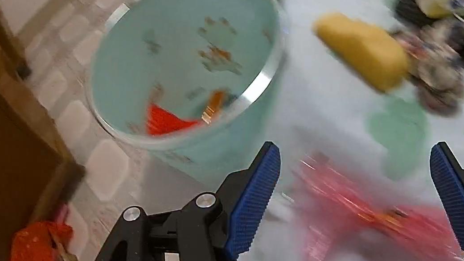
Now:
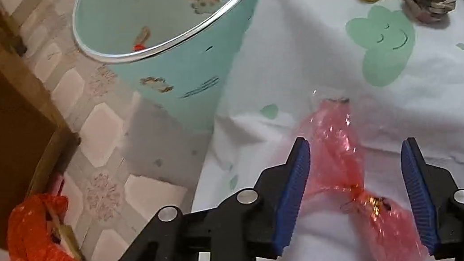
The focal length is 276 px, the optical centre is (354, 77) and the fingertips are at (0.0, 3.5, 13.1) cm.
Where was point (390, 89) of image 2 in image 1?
[406, 182]
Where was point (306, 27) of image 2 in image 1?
[327, 124]
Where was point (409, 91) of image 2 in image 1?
[423, 182]
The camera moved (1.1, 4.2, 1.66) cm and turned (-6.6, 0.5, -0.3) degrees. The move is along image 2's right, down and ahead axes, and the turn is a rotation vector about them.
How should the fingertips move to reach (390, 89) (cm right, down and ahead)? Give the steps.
Same point in image 1: (406, 182)
Lens distortion: too large to triangulate
Estimated depth ≈ 15.6 cm
Right of the camera = (x - centre x) × depth / focal length = (390 - 354) × 15.6 / 276 = 2.0 cm
Down from the camera = (y - centre y) × depth / focal length = (89 - 77) × 15.6 / 276 = 0.7 cm
From the fingertips = (right, down, depth) - fingertips = (2.0, 0.7, 15.6) - (0.0, 3.5, 13.1) = (2.0, -2.8, 2.5) cm
Between the fingers? no
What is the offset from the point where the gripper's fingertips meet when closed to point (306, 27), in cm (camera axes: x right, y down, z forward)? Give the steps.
Same point in image 1: (327, 124)
Lens distortion: small
With the camera's turn undone = (327, 124) rotated by (6.6, -0.5, 0.3) degrees = (325, 92)
Parallax in y = 92 - 27 = 65 px
Pixels from centre = 92 - 77 = 15 px
Depth = (focal length × move down - pixels from centre × move ahead) / parallax = (276 × 4.2 - 15 × 1.66) / 65 = (1159.2 - 24.9) / 65 = 1134.3 / 65 = 17.5 cm
Right of the camera = (x - centre x) × depth / focal length = (306 - 354) × 17.5 / 276 = -3.0 cm
Down from the camera = (y - centre y) × depth / focal length = (27 - 77) × 17.5 / 276 = -3.2 cm
From the fingertips = (right, down, depth) - fingertips = (-3.0, -3.2, 17.5) - (0.0, 3.5, 13.1) = (-3.0, -6.7, 4.4) cm
Between the fingers? no
